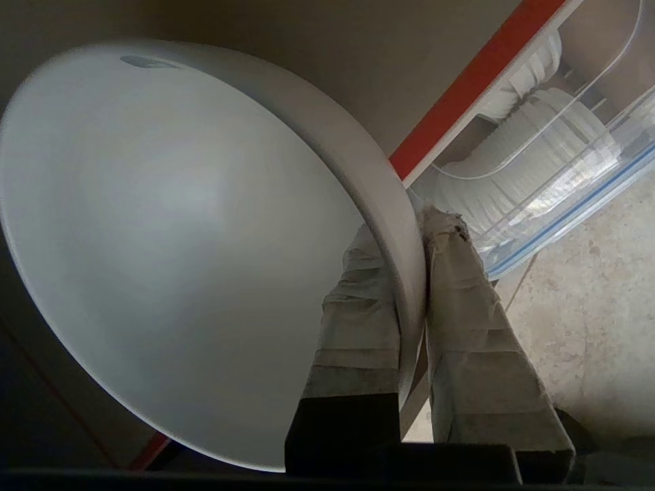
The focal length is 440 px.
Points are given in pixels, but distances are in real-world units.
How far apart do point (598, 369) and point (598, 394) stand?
4.3cm

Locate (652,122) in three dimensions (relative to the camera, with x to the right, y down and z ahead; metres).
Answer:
(0.204, -0.078, 0.254)

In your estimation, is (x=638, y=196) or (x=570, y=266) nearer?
(x=638, y=196)

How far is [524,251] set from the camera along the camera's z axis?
327mm

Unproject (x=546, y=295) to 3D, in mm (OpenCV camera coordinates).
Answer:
(318, 73, 607)

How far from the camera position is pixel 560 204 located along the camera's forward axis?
297 millimetres

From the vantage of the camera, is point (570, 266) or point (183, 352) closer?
point (183, 352)

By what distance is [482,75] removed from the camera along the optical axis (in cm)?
13.6

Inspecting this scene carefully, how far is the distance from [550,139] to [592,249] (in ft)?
1.114

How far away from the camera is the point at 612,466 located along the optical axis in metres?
0.436

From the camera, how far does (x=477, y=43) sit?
0.133 meters

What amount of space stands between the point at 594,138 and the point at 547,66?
64 millimetres

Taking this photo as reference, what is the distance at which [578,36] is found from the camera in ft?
0.921

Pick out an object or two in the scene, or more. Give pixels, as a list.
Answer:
- bowl [172, 238]

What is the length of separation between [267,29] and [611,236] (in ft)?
1.785

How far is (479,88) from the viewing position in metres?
0.138

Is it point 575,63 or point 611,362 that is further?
point 611,362

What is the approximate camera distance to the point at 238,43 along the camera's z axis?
173 millimetres
